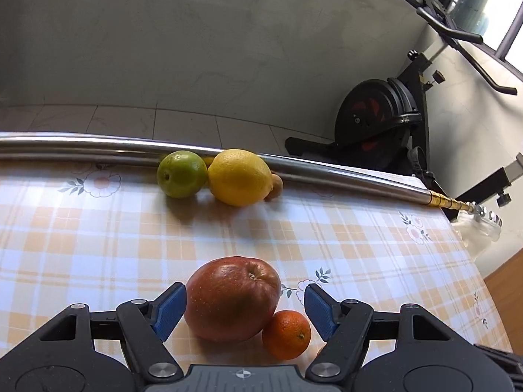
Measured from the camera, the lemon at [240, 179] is 25.3cm away.
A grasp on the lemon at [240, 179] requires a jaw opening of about 6.1cm.
